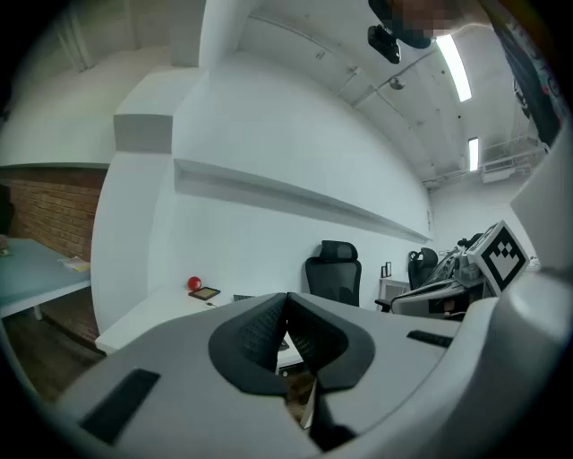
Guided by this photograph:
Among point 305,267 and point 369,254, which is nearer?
point 305,267

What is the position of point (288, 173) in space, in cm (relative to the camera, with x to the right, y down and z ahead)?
(0.8, -38.9, 92.7)

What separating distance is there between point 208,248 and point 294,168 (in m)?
0.815

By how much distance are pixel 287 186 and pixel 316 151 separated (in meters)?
0.463

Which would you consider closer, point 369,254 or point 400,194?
point 369,254

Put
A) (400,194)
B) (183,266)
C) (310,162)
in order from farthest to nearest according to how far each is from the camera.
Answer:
1. (400,194)
2. (310,162)
3. (183,266)

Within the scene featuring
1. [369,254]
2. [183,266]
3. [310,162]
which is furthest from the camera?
[369,254]

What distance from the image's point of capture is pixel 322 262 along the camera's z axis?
1.076 metres

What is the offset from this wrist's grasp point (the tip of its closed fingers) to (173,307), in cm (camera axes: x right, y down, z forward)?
(-51.4, 29.7, 33.3)

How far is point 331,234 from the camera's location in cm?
124.6

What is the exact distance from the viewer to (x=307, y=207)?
1159 millimetres

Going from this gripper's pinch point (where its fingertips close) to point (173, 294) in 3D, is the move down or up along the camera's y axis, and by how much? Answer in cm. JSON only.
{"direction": "down", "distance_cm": 30.2}

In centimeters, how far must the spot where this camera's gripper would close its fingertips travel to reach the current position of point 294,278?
99.2

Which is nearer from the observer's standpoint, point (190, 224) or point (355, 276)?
point (190, 224)

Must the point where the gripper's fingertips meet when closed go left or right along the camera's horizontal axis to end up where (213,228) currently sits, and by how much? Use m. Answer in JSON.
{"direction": "left", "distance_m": 0.495}

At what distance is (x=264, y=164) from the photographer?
0.853 meters

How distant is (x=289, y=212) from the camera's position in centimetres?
107.8

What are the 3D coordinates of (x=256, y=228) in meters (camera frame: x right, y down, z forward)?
(-0.222, 0.001, 0.953)

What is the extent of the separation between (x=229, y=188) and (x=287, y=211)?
1.542 ft

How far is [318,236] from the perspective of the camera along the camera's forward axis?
3.864 feet

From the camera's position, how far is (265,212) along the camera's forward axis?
99.3 centimetres

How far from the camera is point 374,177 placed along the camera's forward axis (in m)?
1.478

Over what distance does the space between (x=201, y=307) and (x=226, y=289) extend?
0.303m

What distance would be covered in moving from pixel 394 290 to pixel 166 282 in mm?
2532

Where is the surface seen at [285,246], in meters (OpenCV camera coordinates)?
(-0.019, 0.146, 1.032)

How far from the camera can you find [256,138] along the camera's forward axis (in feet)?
2.774

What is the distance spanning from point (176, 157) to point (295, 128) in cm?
94.0
